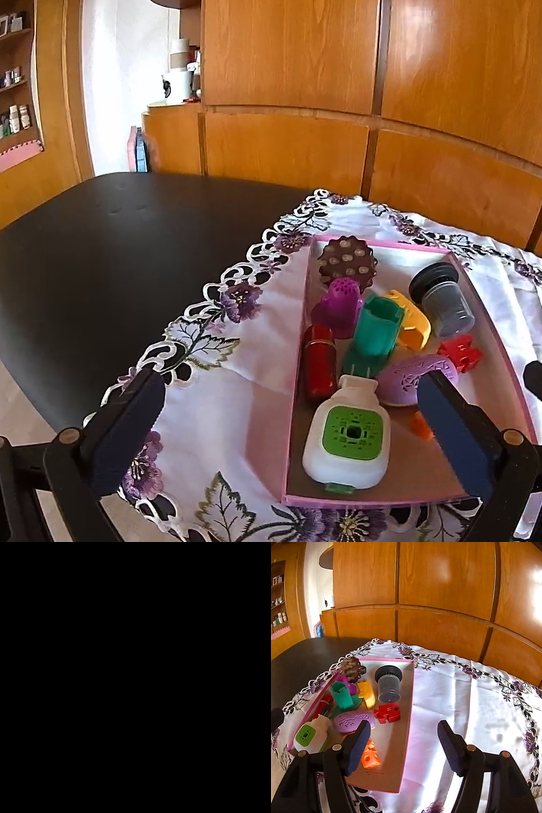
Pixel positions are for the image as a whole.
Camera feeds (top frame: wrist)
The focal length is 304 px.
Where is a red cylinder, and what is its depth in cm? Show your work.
Position in the image: (320, 364)
Edges: (302, 364), (336, 364)
Apparent size = 336 - 302 = 34 px
Physical size ≈ 2.6 cm
Distance from the camera = focal length × physical size / apparent size = 304 × 2.6 / 34 = 23.2 cm
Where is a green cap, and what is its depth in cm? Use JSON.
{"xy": [350, 436], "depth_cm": 16.6}
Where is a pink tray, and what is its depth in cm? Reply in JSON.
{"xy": [507, 367], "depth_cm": 21.3}
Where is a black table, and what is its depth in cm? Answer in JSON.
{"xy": [95, 257], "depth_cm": 38.5}
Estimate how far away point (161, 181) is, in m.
0.642
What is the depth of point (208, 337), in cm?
27.5
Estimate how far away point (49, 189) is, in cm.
130.7
